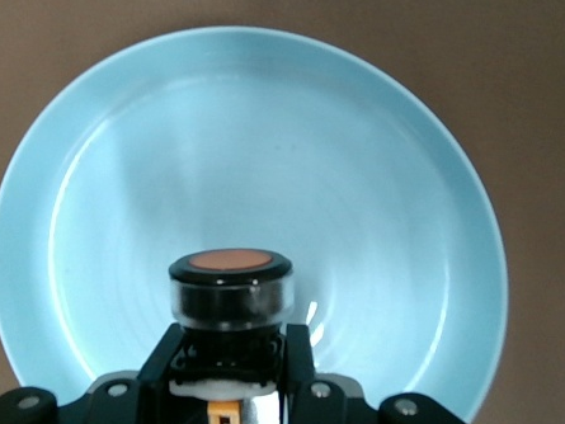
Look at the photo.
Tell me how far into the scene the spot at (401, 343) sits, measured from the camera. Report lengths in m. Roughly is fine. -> approx. 0.19 metres
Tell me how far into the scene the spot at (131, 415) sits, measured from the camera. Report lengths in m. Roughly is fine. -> approx. 0.11 metres
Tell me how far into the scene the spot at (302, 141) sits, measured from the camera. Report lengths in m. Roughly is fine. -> approx. 0.17 metres
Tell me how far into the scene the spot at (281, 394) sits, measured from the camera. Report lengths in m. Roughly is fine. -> approx. 0.13 metres
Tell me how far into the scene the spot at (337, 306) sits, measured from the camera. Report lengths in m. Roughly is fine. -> approx. 0.19 metres
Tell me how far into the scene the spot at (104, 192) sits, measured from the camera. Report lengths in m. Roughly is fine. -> approx. 0.19 metres
